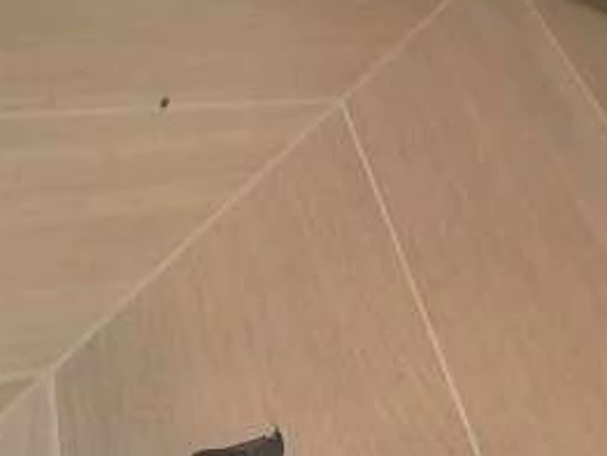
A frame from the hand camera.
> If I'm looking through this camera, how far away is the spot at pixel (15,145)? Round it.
roughly 0.41m
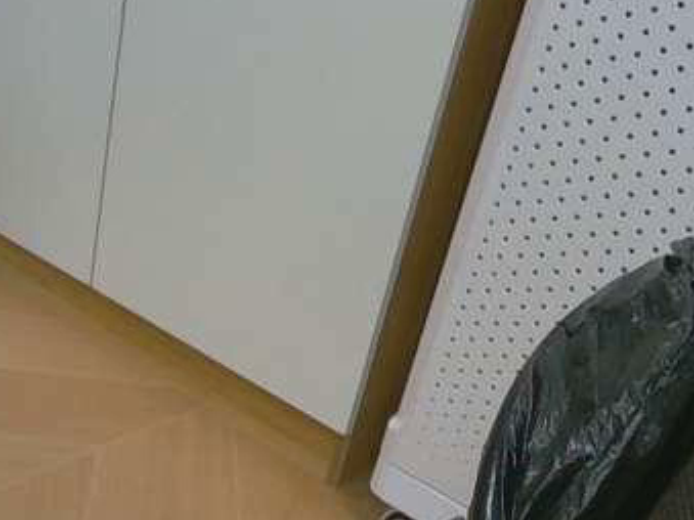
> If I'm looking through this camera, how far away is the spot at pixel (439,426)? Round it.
roughly 0.73m
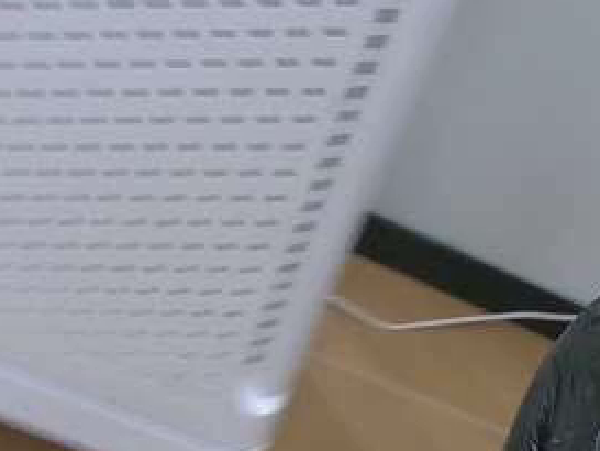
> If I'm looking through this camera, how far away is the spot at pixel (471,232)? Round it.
roughly 1.03m
